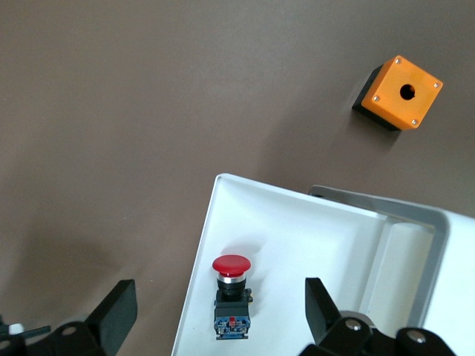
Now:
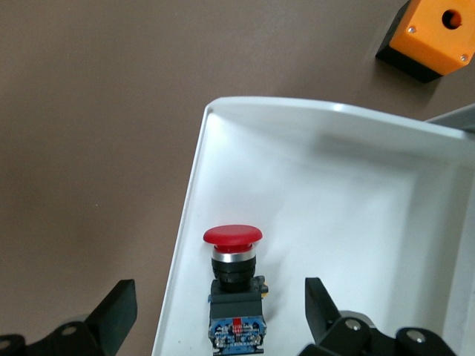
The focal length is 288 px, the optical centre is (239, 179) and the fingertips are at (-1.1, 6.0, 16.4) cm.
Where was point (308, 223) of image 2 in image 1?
[282, 255]
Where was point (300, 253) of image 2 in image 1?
[276, 274]
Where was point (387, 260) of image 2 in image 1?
[334, 281]
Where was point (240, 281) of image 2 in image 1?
[235, 294]
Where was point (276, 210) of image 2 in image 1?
[261, 246]
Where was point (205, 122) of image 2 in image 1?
[216, 185]
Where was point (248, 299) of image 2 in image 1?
[239, 305]
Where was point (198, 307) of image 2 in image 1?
[207, 307]
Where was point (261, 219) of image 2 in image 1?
[250, 252]
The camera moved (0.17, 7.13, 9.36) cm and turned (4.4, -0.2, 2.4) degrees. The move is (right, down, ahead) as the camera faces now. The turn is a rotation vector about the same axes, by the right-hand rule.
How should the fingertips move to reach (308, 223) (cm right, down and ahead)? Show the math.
Same point in image 1: (282, 255)
Lens distortion: small
With the camera's turn undone = (282, 255) rotated by (-4.4, 0.2, -2.4) degrees = (288, 277)
Shift in y = 277 - 223 = 54 px
Pixels from centre = 277 - 179 = 98 px
Depth = (focal length * move down - pixels from centre * move ahead) / shift = (288 * 7.13 - 98 * 9.36) / 54 = (2053.44 - 917.28) / 54 = 1136.16 / 54 = 21.0 cm
Right of the camera = (x - centre x) * depth / focal length = (308 - 239) * 21.0 / 288 = 5.0 cm
Down from the camera = (y - centre y) * depth / focal length = (223 - 179) * 21.0 / 288 = 3.2 cm
Offset = (right, down, depth) - fingertips = (5.0, 3.2, 21.0) - (-1.1, 6.0, 16.4) = (6.1, -2.8, 4.6) cm
Between the fingers? no
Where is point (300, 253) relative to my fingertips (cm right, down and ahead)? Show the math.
Same point in image 1: (276, 274)
Lens distortion: small
With the camera's turn undone = (276, 274) rotated by (-4.4, 0.2, -2.4) degrees = (283, 298)
Shift in y = 298 - 253 = 45 px
Pixels from centre = 298 - 179 = 119 px
Depth = (focal length * move down - pixels from centre * move ahead) / shift = (288 * 7.13 - 119 * 9.36) / 45 = (2053.44 - 1113.84) / 45 = 939.6 / 45 = 20.9 cm
Right of the camera = (x - centre x) * depth / focal length = (300 - 239) * 20.9 / 288 = 4.4 cm
Down from the camera = (y - centre y) * depth / focal length = (253 - 179) * 20.9 / 288 = 5.4 cm
Offset = (right, down, depth) - fingertips = (4.4, 5.4, 20.9) - (-1.1, 6.0, 16.4) = (5.5, -0.6, 4.5) cm
Between the fingers? no
